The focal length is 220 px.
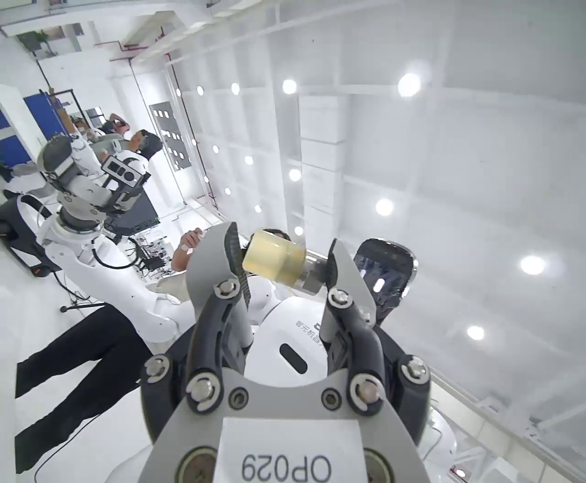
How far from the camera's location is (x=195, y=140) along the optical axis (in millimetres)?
6066

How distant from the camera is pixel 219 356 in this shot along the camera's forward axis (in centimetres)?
6.9

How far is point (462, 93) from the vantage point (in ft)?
5.83

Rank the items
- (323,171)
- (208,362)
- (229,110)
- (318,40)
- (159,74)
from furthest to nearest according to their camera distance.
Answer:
(159,74), (229,110), (323,171), (318,40), (208,362)

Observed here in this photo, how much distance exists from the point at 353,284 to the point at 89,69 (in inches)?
281.38

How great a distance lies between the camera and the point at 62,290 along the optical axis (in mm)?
2128

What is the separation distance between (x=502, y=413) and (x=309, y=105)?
510.8 centimetres

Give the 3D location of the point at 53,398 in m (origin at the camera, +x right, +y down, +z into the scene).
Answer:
(-1.484, 0.982, 1.250)

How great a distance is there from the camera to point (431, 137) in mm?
2120

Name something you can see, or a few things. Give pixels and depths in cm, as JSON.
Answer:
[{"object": "yellow-capped cylinder", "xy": [269, 259], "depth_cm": 12.3}]

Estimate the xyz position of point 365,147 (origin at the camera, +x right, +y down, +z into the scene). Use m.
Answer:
(1.017, -1.226, 2.702)

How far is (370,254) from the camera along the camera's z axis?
552 mm

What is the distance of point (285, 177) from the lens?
4.06 m

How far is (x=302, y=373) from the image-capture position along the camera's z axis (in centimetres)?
40.1

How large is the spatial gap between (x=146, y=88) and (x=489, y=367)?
8551 millimetres

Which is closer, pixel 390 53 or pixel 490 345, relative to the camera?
pixel 390 53

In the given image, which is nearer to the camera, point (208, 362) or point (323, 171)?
point (208, 362)

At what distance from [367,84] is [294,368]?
2.92m
